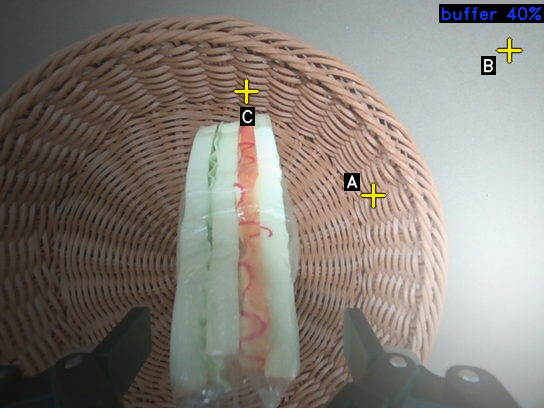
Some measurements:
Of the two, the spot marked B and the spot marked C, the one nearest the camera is the spot marked C.
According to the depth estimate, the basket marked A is 219 millimeters from the camera.
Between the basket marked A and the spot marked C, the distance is 107 millimeters.
